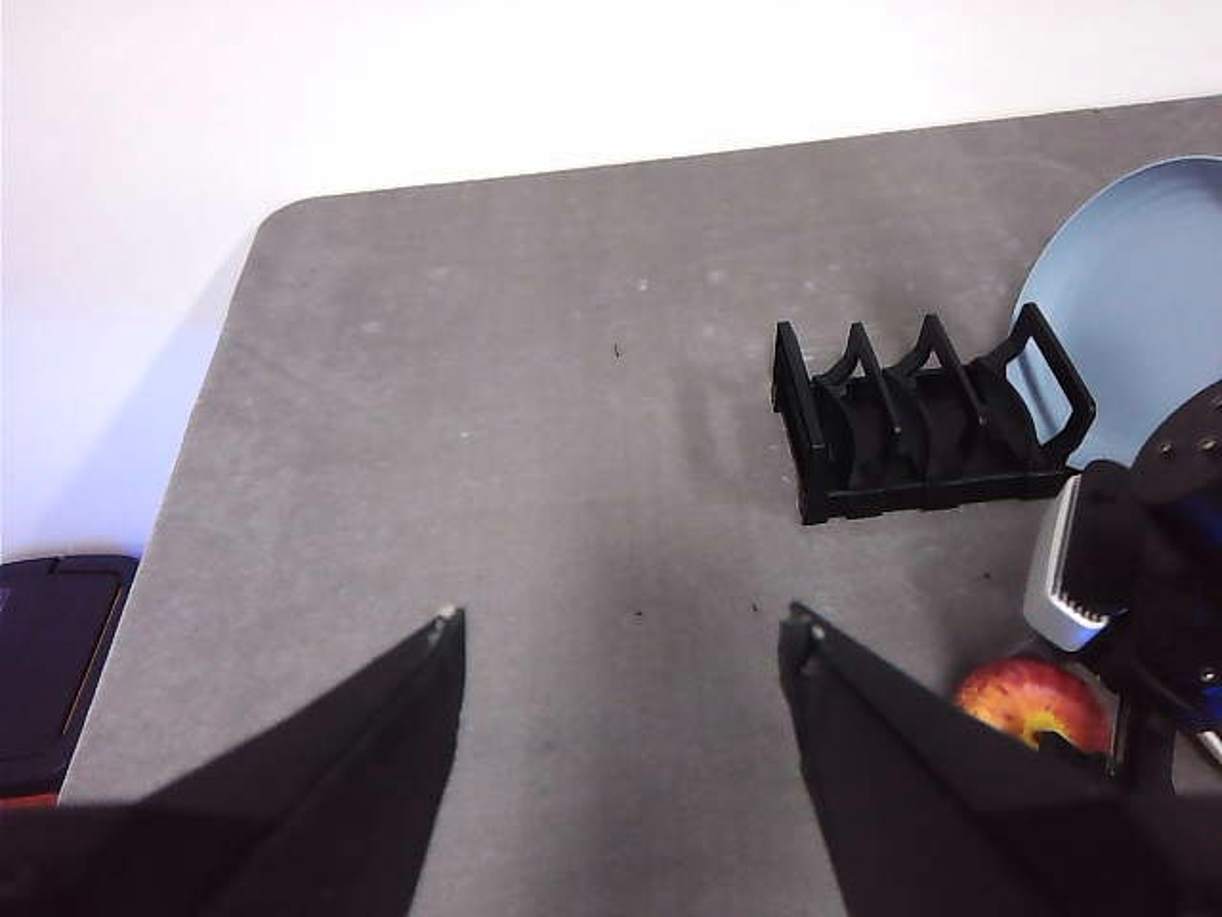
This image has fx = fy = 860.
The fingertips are 36.6 centimeters off the tabletop.
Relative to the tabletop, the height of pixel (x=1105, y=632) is 14.1 centimeters.
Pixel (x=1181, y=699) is 14.6 centimeters above the tabletop.
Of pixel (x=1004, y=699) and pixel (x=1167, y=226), pixel (x=1167, y=226) is higher.
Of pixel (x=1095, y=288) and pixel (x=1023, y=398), pixel (x=1023, y=398) is lower.
